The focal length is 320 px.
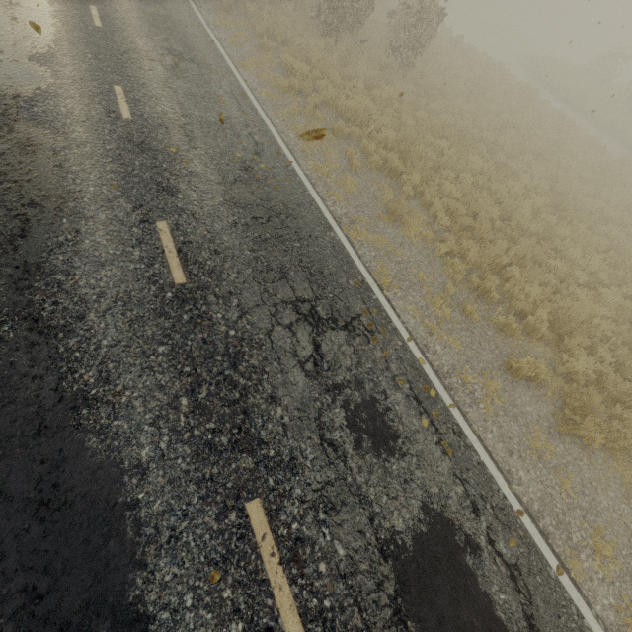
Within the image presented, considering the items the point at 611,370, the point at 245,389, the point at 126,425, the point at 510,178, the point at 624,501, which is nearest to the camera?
the point at 126,425

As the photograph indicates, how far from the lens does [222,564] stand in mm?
3482

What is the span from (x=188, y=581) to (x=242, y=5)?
19810mm

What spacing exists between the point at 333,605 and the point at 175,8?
17.8 metres

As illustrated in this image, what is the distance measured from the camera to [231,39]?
40.1ft

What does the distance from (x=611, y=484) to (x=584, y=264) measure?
6650 millimetres

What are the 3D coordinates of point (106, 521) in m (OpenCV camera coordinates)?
(-2.28, 2.24, 3.43)

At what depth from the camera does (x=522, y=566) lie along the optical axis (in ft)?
14.4

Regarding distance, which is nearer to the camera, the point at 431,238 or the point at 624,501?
the point at 624,501

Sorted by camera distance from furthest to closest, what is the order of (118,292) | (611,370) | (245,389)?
(611,370) > (118,292) > (245,389)

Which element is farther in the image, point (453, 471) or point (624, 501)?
point (624, 501)

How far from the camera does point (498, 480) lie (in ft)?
16.4

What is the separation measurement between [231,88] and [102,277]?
7.93 m

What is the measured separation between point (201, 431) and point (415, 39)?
18.1m

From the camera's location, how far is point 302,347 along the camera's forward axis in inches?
207

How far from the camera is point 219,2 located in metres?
14.1

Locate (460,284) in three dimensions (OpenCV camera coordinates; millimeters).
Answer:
(3446, -741, 7527)

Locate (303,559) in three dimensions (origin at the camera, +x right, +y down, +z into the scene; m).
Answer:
(-0.14, 2.85, 3.70)

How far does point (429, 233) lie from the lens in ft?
27.1

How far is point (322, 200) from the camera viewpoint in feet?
25.8

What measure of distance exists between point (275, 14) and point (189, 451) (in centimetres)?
1901

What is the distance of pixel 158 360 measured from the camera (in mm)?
4504
